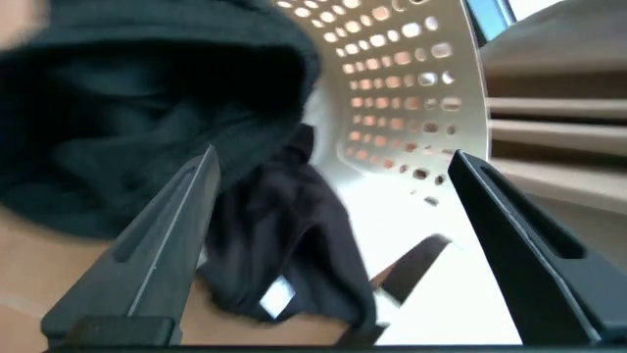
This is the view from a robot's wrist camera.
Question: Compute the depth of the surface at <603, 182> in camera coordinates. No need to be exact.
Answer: 54 cm

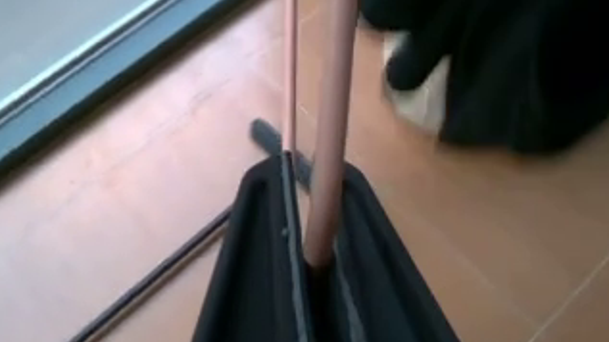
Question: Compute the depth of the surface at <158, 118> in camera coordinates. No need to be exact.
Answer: 137 cm

